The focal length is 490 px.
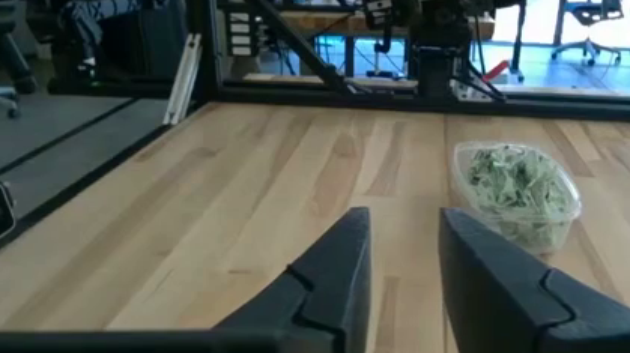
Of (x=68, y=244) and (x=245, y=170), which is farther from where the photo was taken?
(x=245, y=170)

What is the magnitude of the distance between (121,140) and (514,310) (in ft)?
2.30

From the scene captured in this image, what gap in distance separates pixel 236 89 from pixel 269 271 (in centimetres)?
47.9

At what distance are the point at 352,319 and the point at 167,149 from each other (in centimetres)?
58.4

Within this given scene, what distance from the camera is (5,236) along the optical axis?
1.422 ft

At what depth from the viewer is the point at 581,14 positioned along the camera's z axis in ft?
12.38

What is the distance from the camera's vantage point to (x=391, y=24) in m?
0.57

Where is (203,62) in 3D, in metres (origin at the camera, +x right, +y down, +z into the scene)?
(-0.171, -0.179, 0.778)

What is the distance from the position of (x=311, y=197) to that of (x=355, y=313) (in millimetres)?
416

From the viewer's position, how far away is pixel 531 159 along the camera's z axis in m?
0.43

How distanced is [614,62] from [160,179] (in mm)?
4319

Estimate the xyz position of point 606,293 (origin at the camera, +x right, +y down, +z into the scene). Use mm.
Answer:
(216, 87, 343)

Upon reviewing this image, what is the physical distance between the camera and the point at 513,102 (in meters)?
0.71

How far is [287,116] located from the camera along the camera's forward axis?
0.73 metres

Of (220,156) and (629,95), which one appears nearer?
(220,156)

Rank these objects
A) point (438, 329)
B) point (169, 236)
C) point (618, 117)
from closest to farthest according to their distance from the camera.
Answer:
point (438, 329) → point (169, 236) → point (618, 117)

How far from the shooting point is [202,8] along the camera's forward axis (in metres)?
0.74

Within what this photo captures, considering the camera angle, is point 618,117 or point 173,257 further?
point 618,117

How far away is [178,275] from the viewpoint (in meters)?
0.39

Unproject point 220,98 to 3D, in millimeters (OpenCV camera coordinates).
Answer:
(-150, -127, 802)

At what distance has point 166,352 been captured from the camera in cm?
3.6

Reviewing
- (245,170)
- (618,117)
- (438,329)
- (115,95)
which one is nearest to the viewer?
(438,329)

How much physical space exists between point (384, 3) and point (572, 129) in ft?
1.06
